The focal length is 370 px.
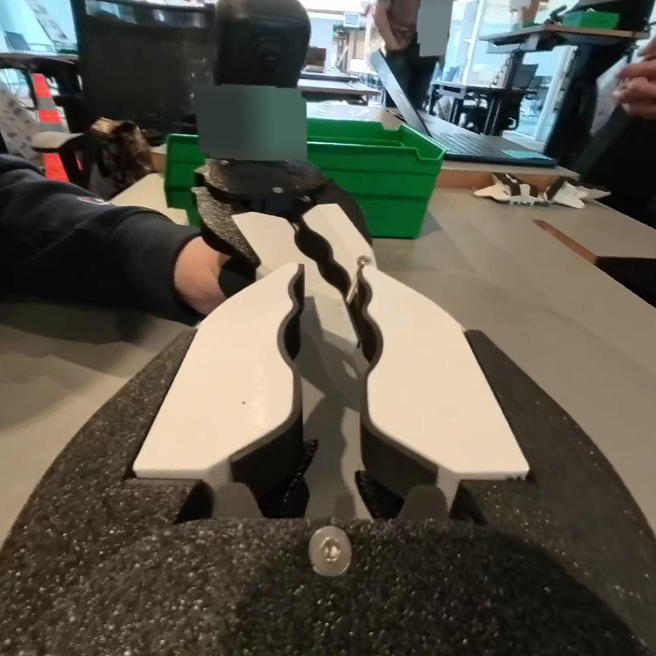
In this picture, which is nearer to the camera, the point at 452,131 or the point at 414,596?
the point at 414,596

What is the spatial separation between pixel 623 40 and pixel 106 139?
10.844 ft

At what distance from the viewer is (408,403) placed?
75 millimetres

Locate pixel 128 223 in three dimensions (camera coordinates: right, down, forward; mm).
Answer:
(-147, -78, 266)

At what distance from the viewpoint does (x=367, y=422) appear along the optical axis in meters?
0.072

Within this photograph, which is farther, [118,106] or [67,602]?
[118,106]

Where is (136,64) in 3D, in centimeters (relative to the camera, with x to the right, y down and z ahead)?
(-66.5, -91.8, 120.4)

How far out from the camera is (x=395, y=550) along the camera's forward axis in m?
0.051

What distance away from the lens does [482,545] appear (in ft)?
0.169

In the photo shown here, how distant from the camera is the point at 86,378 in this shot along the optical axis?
0.229 m

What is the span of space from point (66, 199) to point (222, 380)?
0.285 meters

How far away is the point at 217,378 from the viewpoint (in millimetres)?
81

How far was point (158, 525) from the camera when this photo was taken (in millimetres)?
58

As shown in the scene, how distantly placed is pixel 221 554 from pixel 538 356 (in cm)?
27.6

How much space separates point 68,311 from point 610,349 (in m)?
0.414

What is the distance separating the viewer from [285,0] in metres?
0.161

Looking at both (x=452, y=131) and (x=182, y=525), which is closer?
(x=182, y=525)
